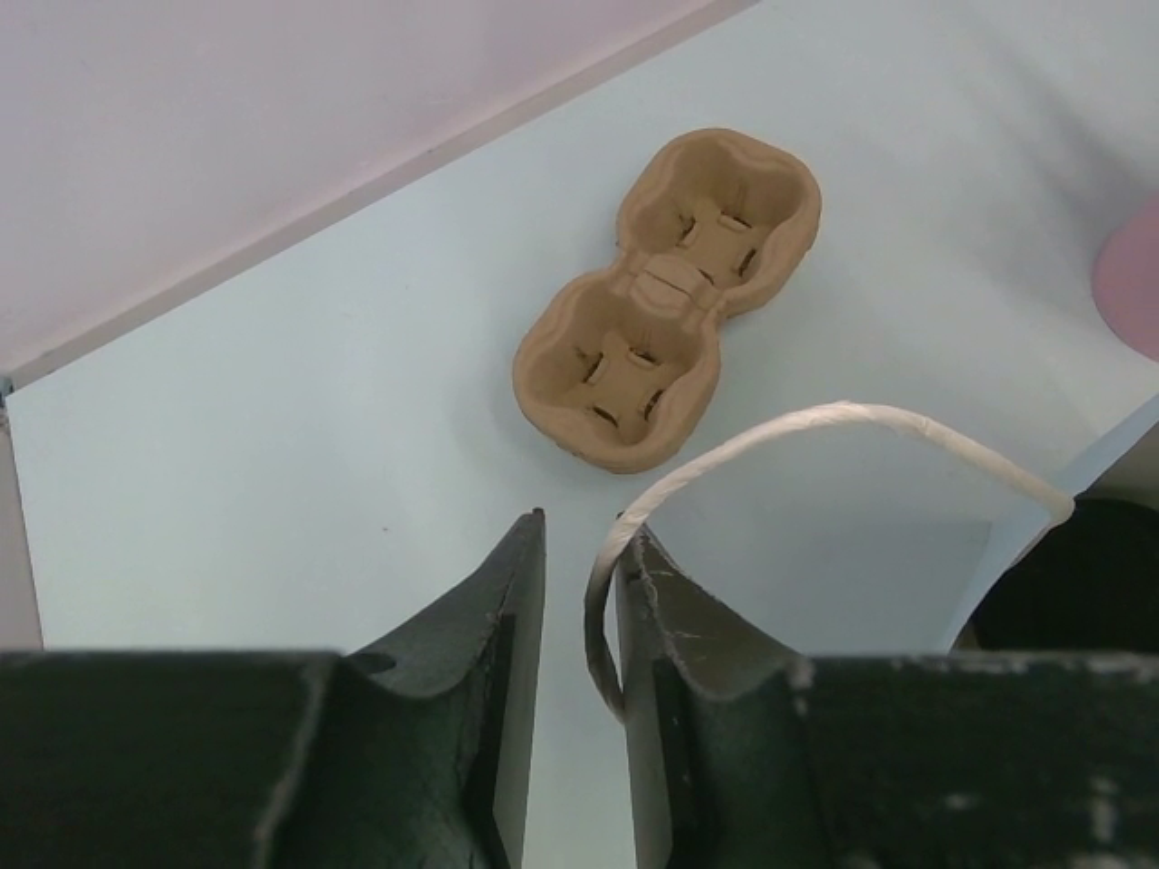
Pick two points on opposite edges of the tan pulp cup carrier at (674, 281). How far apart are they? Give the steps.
Actual span ~ 21.2 cm
Opposite edges: (567, 448), (763, 144)
Span in pixels = sqrt((763 - 567)**2 + (448 - 144)**2) = 362 px
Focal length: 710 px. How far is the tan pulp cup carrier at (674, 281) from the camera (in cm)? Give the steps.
Depth = focal length * actual span / span in pixels = 710 * 21.2 / 362 = 41.6 cm
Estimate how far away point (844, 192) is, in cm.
46.1
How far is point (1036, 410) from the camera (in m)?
0.402
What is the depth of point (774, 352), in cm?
44.0
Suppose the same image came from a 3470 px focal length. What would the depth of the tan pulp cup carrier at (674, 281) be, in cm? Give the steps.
Depth = focal length * actual span / span in pixels = 3470 * 21.2 / 362 = 203.2 cm
